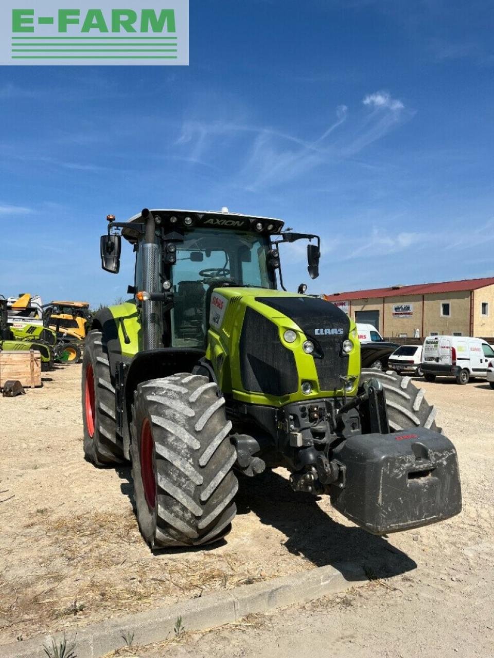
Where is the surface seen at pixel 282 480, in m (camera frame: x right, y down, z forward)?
(0.39, 1.68, 6.11)

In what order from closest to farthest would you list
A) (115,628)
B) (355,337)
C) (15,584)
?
(115,628) → (15,584) → (355,337)

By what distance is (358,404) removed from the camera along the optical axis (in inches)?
157

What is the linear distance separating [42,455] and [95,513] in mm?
2647

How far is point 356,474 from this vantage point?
3389mm

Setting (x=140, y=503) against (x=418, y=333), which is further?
(x=418, y=333)

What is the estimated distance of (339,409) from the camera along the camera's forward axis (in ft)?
13.1

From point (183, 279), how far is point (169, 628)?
10.2 ft

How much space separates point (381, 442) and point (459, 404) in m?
11.2

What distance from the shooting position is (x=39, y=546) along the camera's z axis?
4.19 meters

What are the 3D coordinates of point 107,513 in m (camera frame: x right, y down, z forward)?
(-1.25, 1.65, 4.94)

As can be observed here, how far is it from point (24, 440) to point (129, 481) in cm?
308

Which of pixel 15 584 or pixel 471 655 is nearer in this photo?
pixel 471 655

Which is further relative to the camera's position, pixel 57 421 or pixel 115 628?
pixel 57 421

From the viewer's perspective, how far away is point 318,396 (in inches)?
157

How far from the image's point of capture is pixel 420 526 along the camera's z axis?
132 inches

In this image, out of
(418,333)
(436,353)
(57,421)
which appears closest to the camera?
(57,421)

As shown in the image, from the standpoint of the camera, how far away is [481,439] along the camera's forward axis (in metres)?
8.78

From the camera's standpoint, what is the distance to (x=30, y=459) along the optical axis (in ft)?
23.0

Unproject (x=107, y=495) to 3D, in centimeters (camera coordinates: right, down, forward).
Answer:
(-138, 165, 549)

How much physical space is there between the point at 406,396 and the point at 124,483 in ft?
10.3

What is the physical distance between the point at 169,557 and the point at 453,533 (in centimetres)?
237

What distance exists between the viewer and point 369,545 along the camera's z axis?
429cm
